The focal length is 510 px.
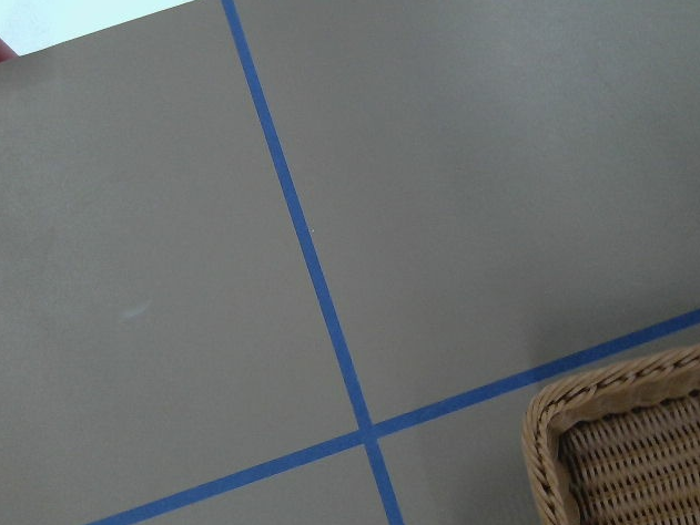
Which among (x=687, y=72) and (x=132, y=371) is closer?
(x=132, y=371)

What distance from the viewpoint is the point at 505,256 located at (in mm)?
414

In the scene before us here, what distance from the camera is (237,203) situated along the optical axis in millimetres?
427

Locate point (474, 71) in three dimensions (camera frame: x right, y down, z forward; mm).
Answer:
(109, -168, 452)

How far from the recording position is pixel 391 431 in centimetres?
38.3

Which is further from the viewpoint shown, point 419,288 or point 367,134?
point 367,134

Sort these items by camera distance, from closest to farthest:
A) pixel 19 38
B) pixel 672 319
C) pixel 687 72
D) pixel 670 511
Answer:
pixel 670 511 → pixel 672 319 → pixel 687 72 → pixel 19 38

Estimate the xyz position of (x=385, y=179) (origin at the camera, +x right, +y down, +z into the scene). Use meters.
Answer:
(0.030, -0.069, 0.430)

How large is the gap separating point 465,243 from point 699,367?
7.03 inches

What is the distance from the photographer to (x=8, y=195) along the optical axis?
43.1 cm

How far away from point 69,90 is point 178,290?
21.1cm

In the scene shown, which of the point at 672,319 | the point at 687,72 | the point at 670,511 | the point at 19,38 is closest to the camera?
the point at 670,511

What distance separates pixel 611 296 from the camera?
40.5 centimetres

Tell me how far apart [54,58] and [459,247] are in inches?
15.57

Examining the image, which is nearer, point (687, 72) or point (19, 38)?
point (687, 72)

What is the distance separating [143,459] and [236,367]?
0.309 ft

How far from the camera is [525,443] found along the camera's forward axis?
0.332 metres

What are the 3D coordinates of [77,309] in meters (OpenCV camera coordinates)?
(-0.216, 0.037, 0.408)

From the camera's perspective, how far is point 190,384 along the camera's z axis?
1.291 ft

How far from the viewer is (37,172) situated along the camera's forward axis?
435mm

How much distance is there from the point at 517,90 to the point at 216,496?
40.9 centimetres

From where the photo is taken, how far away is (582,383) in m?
0.332

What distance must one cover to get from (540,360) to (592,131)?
0.201 metres
